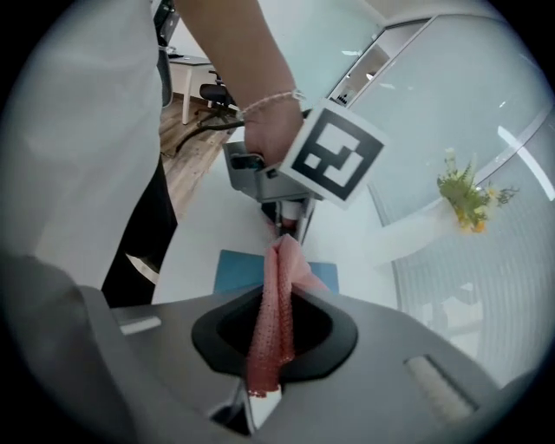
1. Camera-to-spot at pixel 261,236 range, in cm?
21.9
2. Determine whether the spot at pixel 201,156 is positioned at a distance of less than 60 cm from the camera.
No.
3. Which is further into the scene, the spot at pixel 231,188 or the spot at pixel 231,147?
spot at pixel 231,188
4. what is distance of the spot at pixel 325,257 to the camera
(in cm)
26.3
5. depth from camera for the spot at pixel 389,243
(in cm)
26.6
